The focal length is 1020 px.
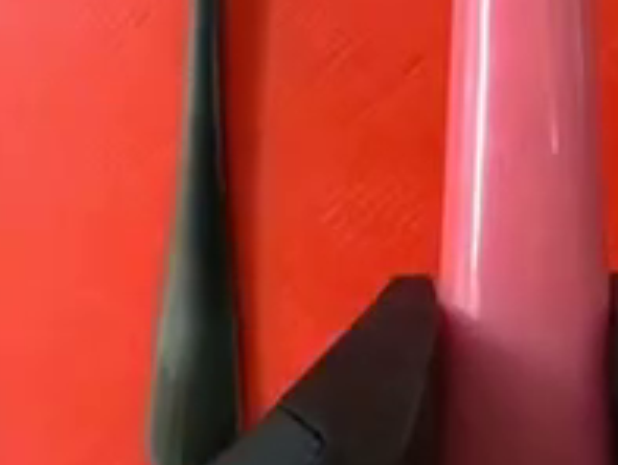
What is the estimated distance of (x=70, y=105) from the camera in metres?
0.172

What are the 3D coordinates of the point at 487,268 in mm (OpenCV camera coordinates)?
(17, 3, 95)

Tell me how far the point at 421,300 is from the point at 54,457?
0.349ft

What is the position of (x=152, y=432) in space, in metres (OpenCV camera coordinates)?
(-0.025, 0.032, 0.171)

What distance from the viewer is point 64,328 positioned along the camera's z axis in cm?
17.9

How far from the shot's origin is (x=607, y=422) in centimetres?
9.5

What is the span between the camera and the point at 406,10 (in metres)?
0.150

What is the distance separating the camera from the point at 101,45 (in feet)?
0.554

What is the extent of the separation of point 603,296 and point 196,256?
0.081 m

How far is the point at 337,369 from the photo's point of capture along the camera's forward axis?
82mm

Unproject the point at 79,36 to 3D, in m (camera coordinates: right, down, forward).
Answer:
(-0.037, -0.032, 0.170)

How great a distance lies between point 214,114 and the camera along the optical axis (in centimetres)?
15.9

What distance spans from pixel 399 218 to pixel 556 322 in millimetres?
64

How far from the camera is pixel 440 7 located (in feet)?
0.484

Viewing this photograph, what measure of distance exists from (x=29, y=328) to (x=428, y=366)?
0.114m

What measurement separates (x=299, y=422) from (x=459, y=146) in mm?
38

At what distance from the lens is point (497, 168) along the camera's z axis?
97 millimetres
